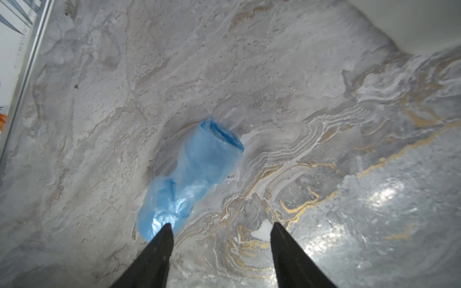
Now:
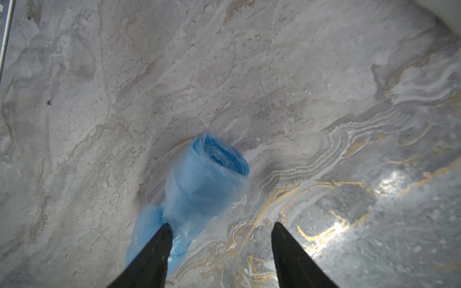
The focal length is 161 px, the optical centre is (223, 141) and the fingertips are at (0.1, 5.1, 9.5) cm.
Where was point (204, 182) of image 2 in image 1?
[210, 153]
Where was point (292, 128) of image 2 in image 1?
[279, 117]
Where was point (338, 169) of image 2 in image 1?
[314, 152]
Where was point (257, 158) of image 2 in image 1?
[250, 141]
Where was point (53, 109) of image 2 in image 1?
[79, 92]
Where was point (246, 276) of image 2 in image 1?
[235, 244]
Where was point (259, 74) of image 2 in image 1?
[255, 72]
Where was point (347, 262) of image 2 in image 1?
[319, 232]
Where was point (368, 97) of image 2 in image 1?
[339, 95]
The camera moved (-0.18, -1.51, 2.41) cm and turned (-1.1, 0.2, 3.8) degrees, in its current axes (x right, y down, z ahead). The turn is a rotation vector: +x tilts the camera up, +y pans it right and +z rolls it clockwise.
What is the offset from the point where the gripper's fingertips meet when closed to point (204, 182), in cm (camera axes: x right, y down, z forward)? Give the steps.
In image 1: (210, 153)
Lens distortion: small
With the camera's turn undone = (210, 153) rotated by (1.1, -0.2, -3.8) degrees = (210, 151)
Shift in y = 151 - 182 = -31 px
Pixels from centre = 151 - 141 = 10 px
Depth = (focal length * move down - pixels from centre * move ahead) / shift = (161 * (-1.51) - 10 * 2.41) / (-31) = (-243.11 - 24.1) / (-31) = -267.21 / (-31) = 8.6 cm
Right of the camera = (x - centre x) * depth / focal length = (204 - 223) * 8.6 / 161 = -1.0 cm
Down from the camera = (y - centre y) * depth / focal length = (182 - 141) * 8.6 / 161 = 2.2 cm
From the fingertips = (right, down, depth) - fingertips = (-1.0, 2.2, 8.6) - (0.1, 5.1, 9.5) = (-1.1, -2.9, -0.9) cm
Between the fingers? no
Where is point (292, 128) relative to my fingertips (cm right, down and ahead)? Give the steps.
In image 1: (279, 117)
Lens distortion: small, but non-square pixels can throw off triangulation
Depth ≈ 10.4 cm
Right of the camera = (x - centre x) * depth / focal length = (292 - 223) * 10.4 / 161 = 4.5 cm
Down from the camera = (y - centre y) * depth / focal length = (128 - 141) * 10.4 / 161 = -0.8 cm
From the fingertips = (right, down, depth) - fingertips = (4.5, -0.8, 10.4) - (0.1, 5.1, 9.5) = (4.4, -5.9, 0.9) cm
Between the fingers? no
